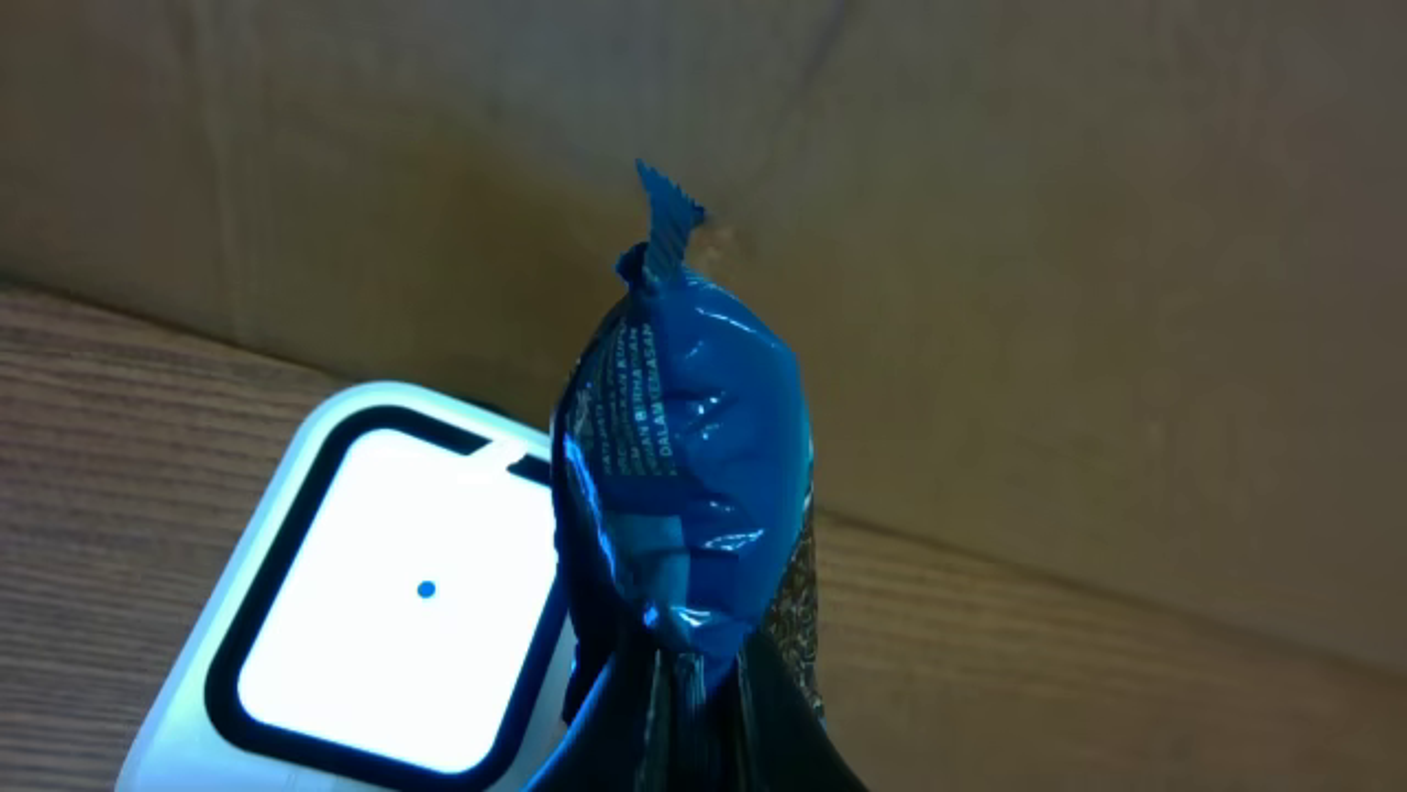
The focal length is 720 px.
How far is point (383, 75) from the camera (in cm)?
18.6
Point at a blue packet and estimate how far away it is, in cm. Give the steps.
Pixel: (682, 421)
Endpoints: (565, 391), (809, 472)
Size in pixels = sqrt((809 - 565)^2 + (472 - 391)^2) = 257 px
Physical size: about 3.4 cm
Depth = focal length * physical size / size in pixels = 720 * 3.4 / 257 = 9.5 cm
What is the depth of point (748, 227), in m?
0.219
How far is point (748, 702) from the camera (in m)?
0.070
